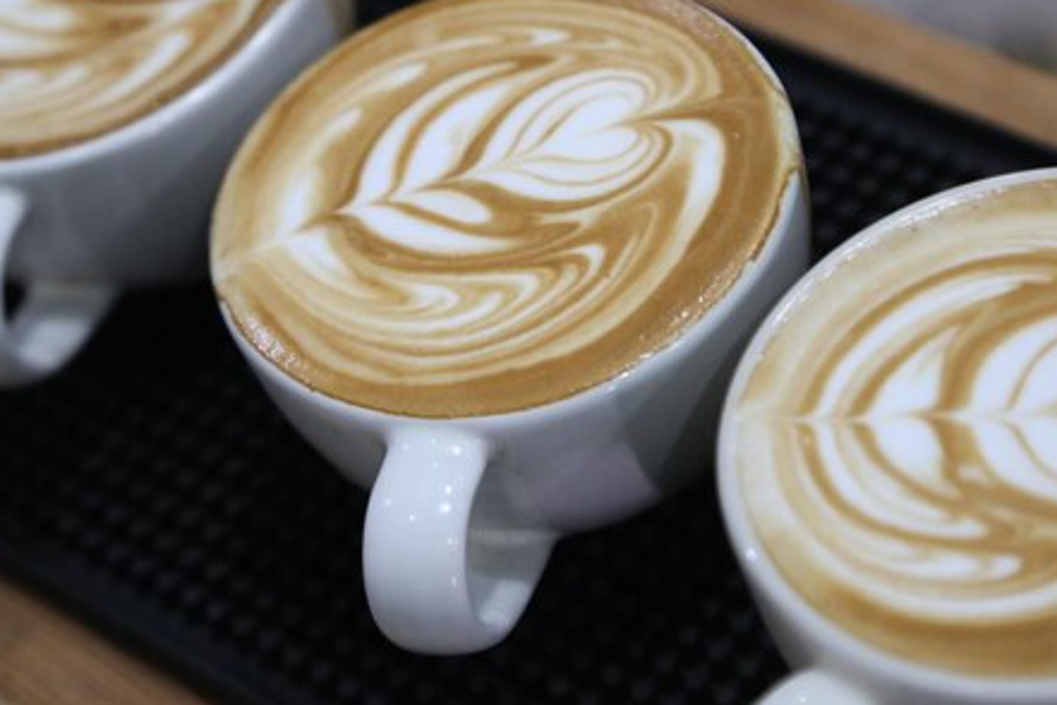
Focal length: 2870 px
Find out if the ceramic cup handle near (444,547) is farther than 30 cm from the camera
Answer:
yes
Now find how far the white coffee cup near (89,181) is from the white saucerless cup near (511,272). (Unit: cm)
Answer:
8.8 cm
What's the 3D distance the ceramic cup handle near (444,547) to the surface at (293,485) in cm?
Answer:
9.1 cm
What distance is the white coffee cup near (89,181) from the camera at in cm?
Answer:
53.5 cm
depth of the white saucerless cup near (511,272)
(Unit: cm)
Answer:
49.7 cm
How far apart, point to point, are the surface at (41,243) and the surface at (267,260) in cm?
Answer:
5.8 cm
